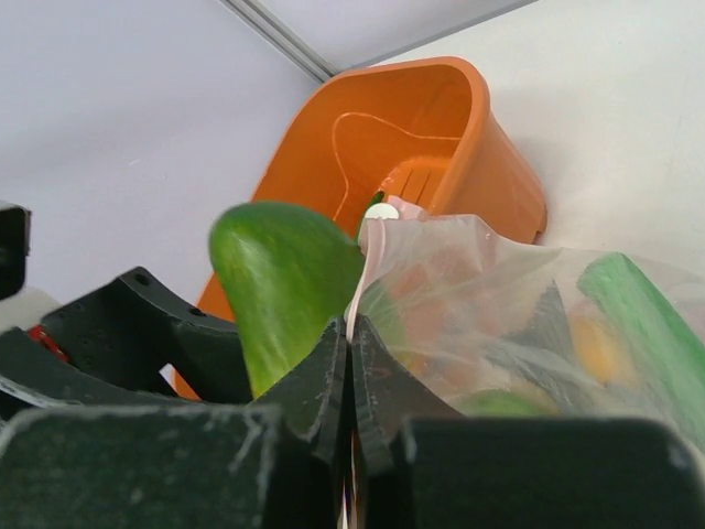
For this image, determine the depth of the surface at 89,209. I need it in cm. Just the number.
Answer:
69.0
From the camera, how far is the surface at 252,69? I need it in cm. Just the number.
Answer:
84.8
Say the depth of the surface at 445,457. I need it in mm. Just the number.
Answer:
30
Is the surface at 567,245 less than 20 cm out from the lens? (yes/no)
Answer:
no
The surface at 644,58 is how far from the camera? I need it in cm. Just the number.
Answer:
45.6
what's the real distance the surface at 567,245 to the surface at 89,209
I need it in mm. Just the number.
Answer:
643
